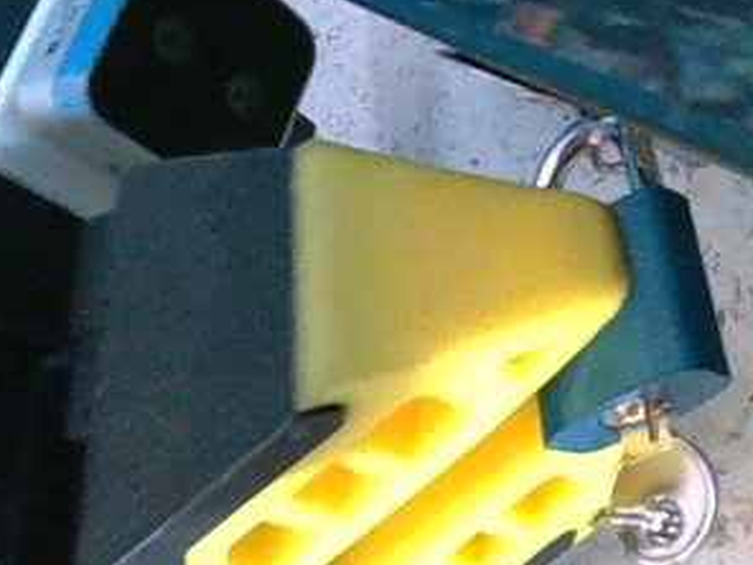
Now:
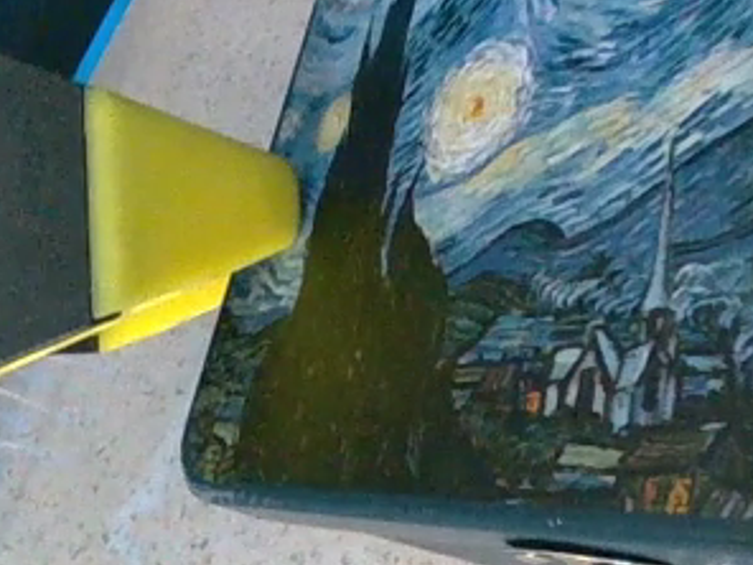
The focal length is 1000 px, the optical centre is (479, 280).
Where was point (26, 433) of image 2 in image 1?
hidden
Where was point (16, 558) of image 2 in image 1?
hidden
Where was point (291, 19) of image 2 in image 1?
out of view
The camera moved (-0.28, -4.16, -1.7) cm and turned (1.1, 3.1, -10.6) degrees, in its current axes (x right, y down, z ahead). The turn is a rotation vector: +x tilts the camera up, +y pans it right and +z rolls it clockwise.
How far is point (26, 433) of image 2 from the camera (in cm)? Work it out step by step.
Same point in image 1: hidden, so can't triangulate
Depth ≈ 44.5 cm
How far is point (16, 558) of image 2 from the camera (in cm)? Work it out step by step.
Same point in image 1: hidden, so can't triangulate
Depth ≈ 39.7 cm
